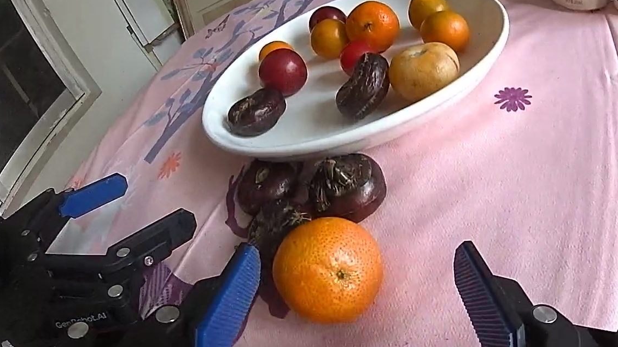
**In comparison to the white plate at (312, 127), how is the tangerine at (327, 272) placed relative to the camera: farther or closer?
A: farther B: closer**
B

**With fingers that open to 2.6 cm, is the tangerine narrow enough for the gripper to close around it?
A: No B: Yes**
A

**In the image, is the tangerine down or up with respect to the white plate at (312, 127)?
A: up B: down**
B

